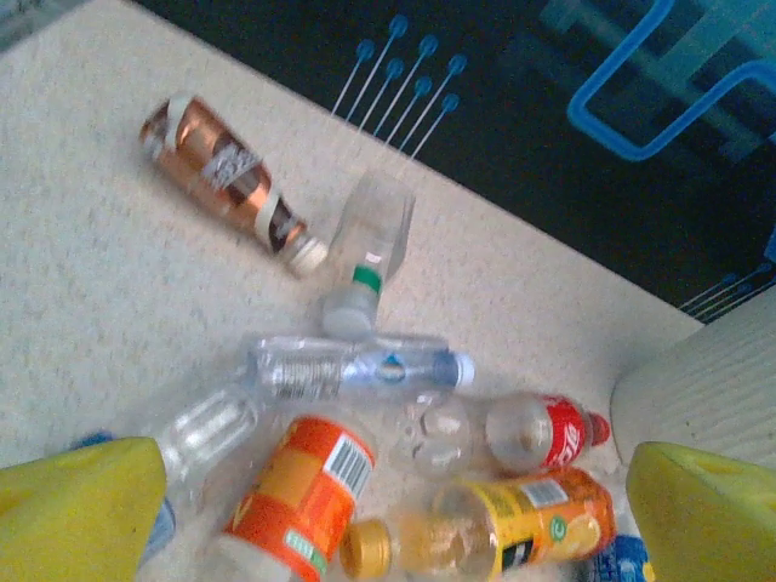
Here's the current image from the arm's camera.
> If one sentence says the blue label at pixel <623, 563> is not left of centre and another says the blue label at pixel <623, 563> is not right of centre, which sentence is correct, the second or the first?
the first
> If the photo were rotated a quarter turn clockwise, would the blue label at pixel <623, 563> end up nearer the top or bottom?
bottom
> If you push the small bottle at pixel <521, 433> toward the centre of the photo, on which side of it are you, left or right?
right
